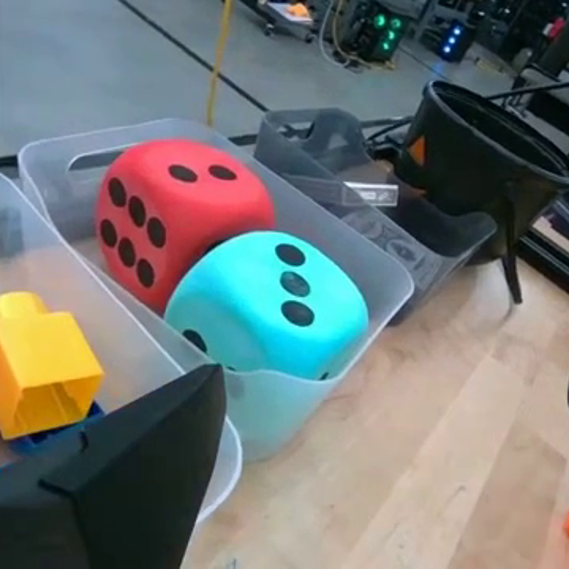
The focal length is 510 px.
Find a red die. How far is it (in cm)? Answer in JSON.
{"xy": [182, 198], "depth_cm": 27.2}
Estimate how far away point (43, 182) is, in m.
0.271
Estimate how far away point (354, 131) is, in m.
0.510
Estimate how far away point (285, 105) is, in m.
2.851
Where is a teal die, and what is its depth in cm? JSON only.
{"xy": [267, 307], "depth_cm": 23.7}
